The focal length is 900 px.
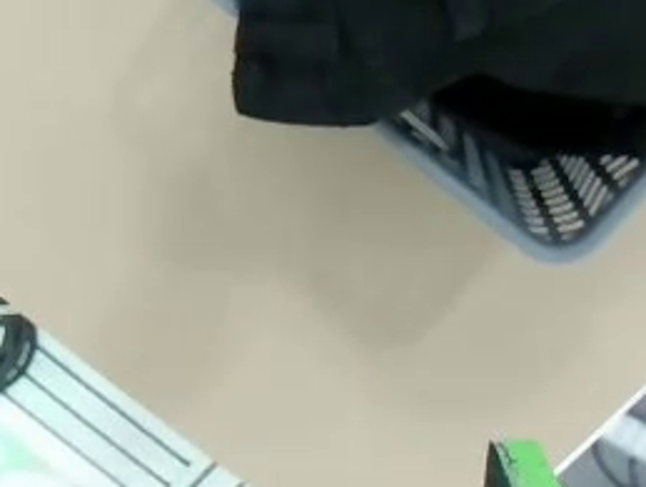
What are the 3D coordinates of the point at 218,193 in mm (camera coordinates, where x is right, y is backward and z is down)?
(-61, -524, -29)

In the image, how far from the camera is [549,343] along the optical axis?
1.756 ft

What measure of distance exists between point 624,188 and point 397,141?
0.102 metres

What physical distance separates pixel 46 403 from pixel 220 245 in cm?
30.2

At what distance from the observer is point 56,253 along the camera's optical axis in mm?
543

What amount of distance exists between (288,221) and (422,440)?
16.5 cm

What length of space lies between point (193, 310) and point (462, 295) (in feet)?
0.532

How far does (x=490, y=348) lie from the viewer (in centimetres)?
53.9

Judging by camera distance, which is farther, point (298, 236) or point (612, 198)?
point (298, 236)

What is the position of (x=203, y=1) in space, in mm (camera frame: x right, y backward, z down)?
(-66, -489, -134)

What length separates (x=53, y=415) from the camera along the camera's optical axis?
74.3cm

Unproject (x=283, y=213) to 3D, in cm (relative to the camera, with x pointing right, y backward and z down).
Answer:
(-2.3, -52.4, -1.7)

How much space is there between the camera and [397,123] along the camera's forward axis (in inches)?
15.62

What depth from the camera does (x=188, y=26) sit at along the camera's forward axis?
0.494m

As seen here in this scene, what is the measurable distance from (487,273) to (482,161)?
0.089 meters

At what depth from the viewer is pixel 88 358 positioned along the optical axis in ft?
1.840

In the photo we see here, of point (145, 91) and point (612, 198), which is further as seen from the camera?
point (145, 91)

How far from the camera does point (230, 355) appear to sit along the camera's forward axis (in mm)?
555

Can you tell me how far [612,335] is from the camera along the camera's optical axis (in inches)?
20.89

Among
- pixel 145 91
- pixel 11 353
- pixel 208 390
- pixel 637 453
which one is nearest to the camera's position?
pixel 145 91

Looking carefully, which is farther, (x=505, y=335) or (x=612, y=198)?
(x=505, y=335)

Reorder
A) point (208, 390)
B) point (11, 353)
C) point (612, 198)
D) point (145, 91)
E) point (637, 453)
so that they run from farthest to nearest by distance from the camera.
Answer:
point (637, 453), point (11, 353), point (208, 390), point (145, 91), point (612, 198)

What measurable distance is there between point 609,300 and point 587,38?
0.243 meters
